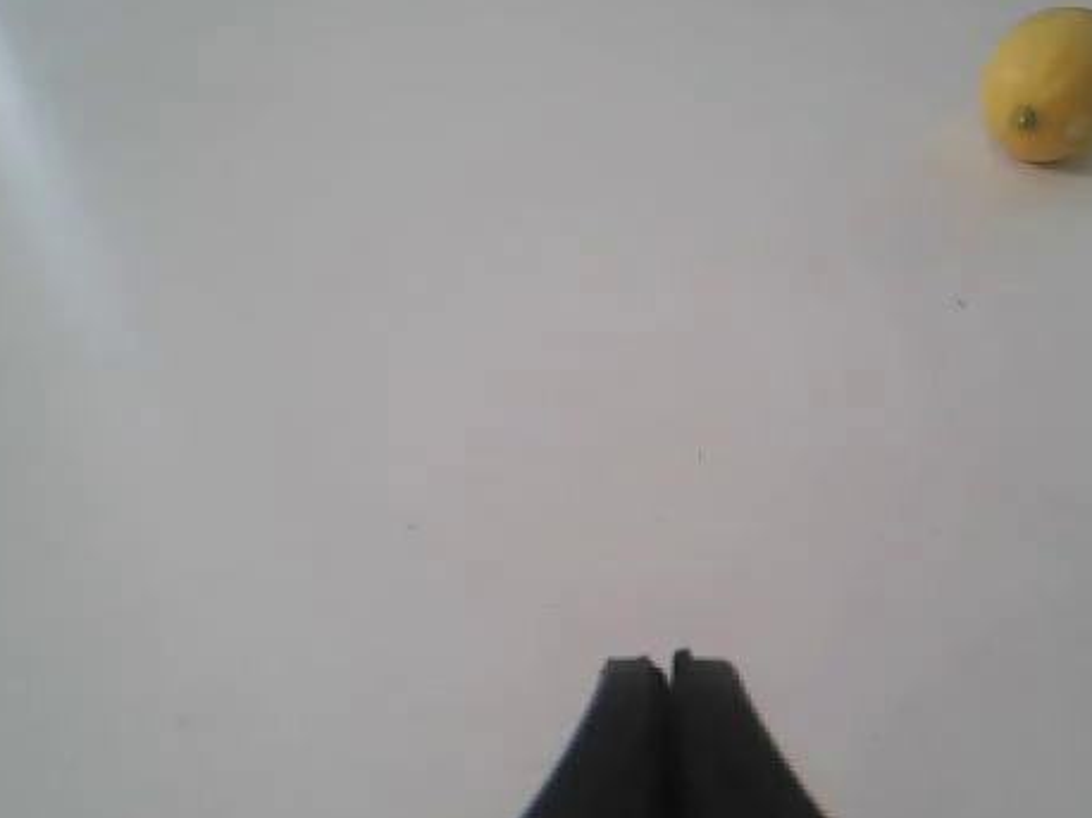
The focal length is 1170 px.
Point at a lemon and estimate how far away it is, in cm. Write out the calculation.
Position in the image: (1059, 87)
Endpoints: (1057, 8), (1057, 163)
Size in the image = 163 − 8 = 155 px
Real size ≈ 6.0 cm
Depth = focal length × real size / size in the image = 1170 × 6.0 / 155 = 45.3 cm
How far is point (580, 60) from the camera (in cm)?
58.1
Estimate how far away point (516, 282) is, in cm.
42.9
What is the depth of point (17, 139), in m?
0.52
